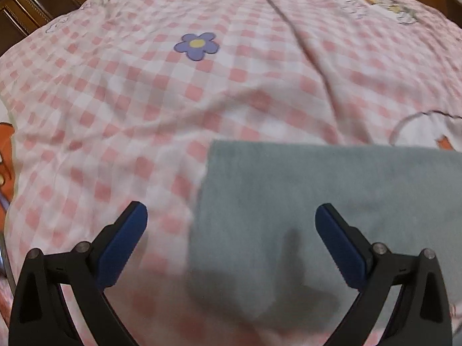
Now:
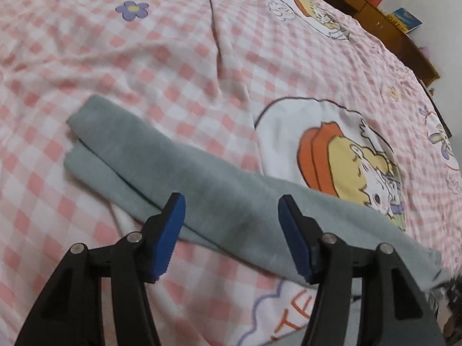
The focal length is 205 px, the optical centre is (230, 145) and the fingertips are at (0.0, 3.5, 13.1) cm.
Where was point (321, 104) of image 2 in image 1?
[430, 118]
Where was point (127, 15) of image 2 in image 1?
[193, 53]
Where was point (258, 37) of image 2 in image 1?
[350, 47]
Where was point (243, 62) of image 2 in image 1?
[351, 88]
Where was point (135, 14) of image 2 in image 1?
[203, 51]
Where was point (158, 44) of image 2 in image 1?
[252, 89]
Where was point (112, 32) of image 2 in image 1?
[182, 80]
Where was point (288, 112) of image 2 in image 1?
[408, 140]
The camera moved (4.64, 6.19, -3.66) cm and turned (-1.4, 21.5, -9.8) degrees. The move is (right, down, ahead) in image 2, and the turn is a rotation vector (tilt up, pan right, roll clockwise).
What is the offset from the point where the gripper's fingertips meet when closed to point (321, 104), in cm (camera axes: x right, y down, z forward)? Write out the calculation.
Match in image 1: (430, 118)
Lens distortion: too large to triangulate
Depth by eye ≈ 29.6 cm
Right of the camera ≈ 14.4 cm
Down from the camera ≈ -6.4 cm
From the fingertips = (right, down, depth) − fingertips = (14.4, -6.4, 29.6) − (0.0, 3.5, 13.1) = (14.4, -9.9, 16.5) cm
If I closed now, would that point be between the fingertips? no
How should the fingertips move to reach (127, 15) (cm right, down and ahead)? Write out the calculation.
Match in image 1: (193, 53)
Lens distortion: too large to triangulate
Depth by eye ≈ 21.3 cm
Right of the camera ≈ -14.1 cm
Down from the camera ≈ -17.9 cm
From the fingertips = (right, down, depth) − fingertips = (-14.1, -17.9, 21.3) − (0.0, 3.5, 13.1) = (-14.1, -21.4, 8.2) cm
If I closed now, would that point be between the fingertips? no
